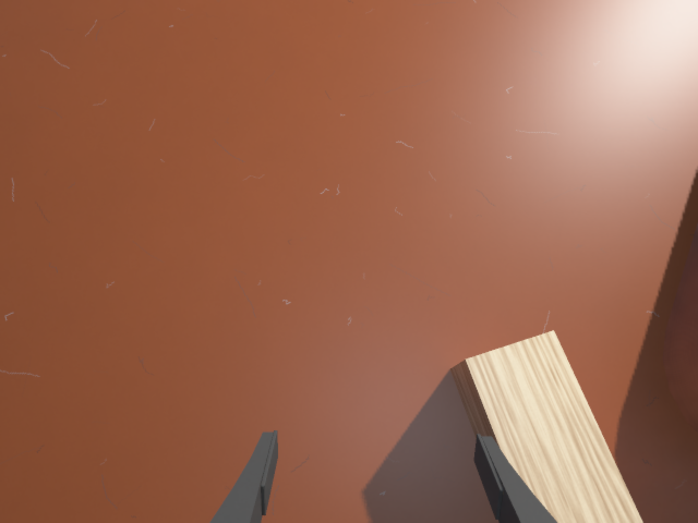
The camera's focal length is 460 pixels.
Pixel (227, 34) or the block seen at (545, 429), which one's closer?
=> the block seen at (545, 429)
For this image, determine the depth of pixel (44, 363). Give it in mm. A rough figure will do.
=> 204 mm
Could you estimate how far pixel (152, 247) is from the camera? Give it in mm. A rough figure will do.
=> 219 mm
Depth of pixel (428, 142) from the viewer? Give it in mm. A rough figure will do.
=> 229 mm
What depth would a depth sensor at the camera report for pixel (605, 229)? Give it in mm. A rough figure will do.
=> 209 mm
